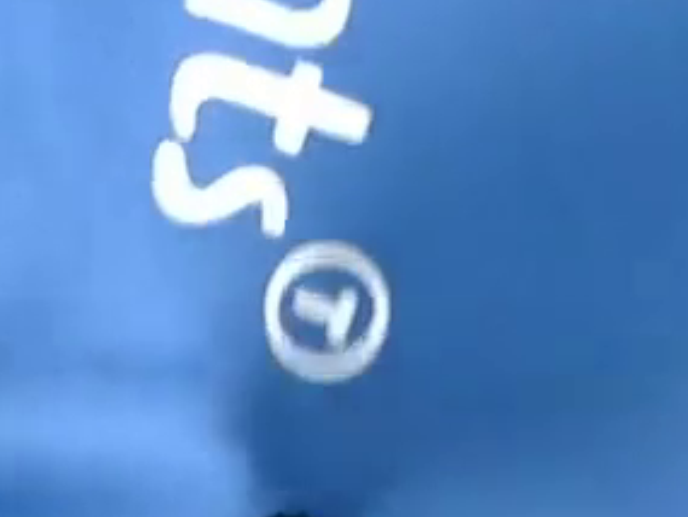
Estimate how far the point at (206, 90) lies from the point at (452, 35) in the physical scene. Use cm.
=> Best guess: 3.0 cm.
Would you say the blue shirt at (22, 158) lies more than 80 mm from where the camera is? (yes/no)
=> yes
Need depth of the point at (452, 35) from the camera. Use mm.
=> It's roughly 127 mm from the lens.
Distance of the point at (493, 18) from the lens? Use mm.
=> Estimated at 127 mm.
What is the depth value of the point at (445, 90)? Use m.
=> About 0.128 m from the camera.
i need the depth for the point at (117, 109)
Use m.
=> Roughly 0.134 m.
